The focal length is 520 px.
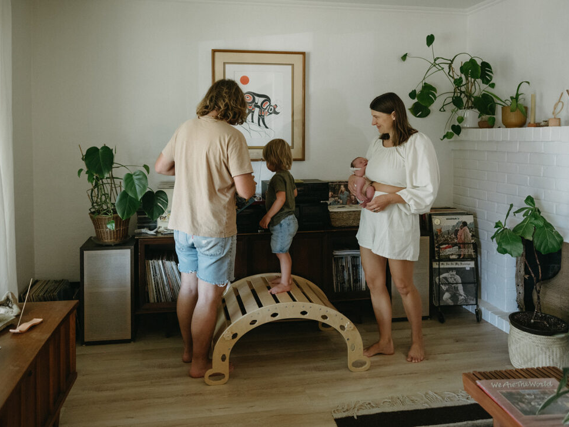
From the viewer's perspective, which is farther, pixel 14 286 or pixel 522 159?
pixel 522 159

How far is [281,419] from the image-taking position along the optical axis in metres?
2.48

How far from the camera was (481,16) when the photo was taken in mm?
3978

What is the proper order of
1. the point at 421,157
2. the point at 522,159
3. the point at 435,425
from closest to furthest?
the point at 435,425
the point at 421,157
the point at 522,159

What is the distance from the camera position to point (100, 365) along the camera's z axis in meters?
3.06

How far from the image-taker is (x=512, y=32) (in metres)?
3.61

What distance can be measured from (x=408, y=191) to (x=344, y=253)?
38.6 inches

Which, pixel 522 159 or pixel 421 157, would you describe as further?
pixel 522 159

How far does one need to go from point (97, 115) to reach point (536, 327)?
3.20 metres

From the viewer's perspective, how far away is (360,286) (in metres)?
3.81

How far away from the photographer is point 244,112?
2725 mm

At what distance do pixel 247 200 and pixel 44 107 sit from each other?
1.59m

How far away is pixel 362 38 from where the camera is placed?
158 inches

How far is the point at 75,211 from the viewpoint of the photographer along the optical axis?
3.75 metres

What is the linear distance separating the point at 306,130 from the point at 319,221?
798 millimetres

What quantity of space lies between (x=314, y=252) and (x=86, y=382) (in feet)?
5.42

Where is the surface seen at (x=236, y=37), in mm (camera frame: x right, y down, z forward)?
(-353, -1298, 3818)

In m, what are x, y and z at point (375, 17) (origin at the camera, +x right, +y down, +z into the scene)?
(0.70, -1.51, 4.01)

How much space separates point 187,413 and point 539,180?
2556 millimetres

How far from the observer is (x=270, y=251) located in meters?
3.61

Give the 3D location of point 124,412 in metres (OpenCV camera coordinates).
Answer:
(-0.78, 0.97, 2.54)

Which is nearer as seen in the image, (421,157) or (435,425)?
(435,425)

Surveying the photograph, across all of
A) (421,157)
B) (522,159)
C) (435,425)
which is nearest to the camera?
(435,425)
